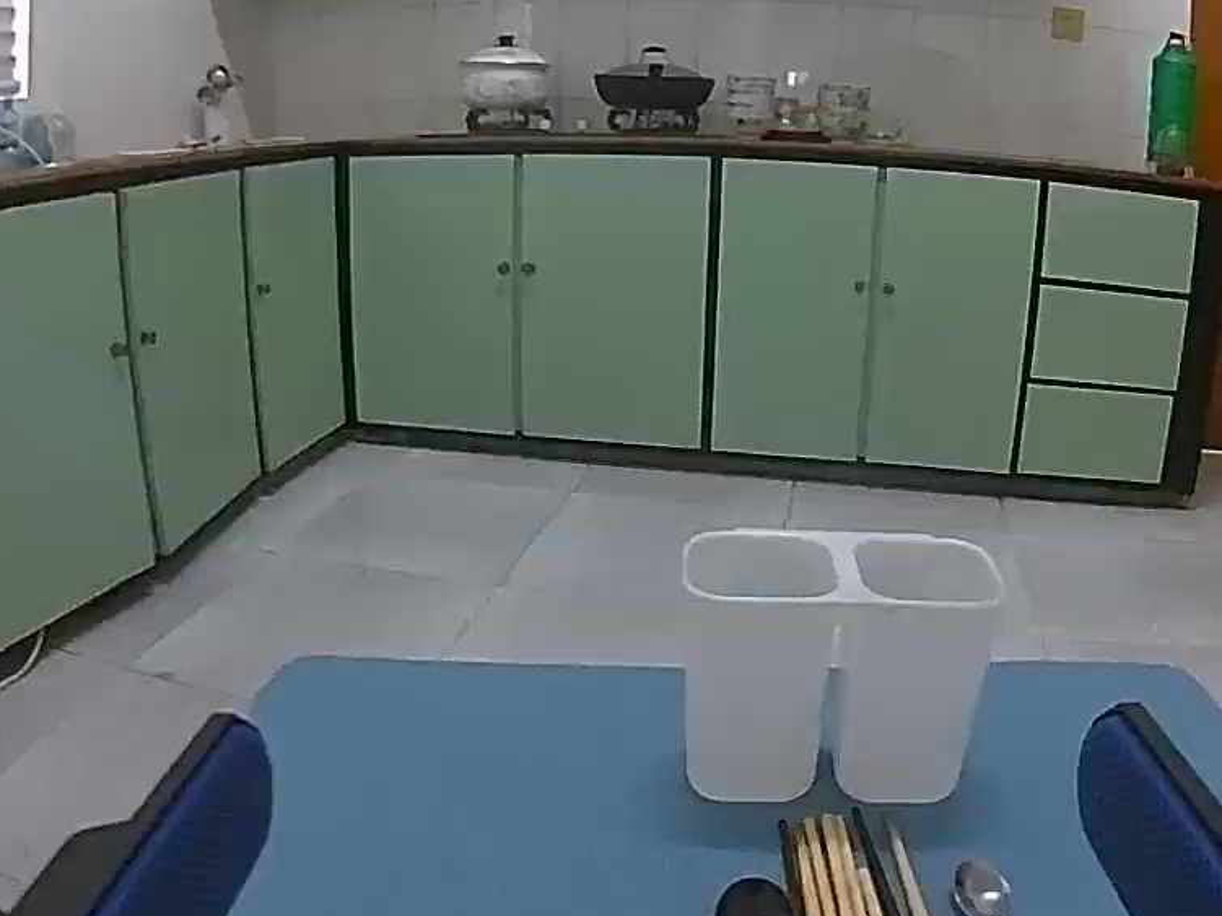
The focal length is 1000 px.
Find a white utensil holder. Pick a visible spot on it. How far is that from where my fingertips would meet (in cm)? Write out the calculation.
Where the fingertips would meet: pixel (671, 686), depth ≈ 13.1 cm
White utensil holder: pixel (905, 610), depth ≈ 43.0 cm
Forward = object depth − fingertip depth = 43.0 − 13.1 = 29.9 cm
Right of the fingertips ≈ 10.3 cm
Down from the fingertips ≈ 4.7 cm
Straight-line distance = √(forward² + right² + down²) = √(29.9² + 10.3² + 4.7²) = 32.0 cm
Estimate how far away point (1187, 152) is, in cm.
204.7
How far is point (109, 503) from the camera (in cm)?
154.8
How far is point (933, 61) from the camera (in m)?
2.48
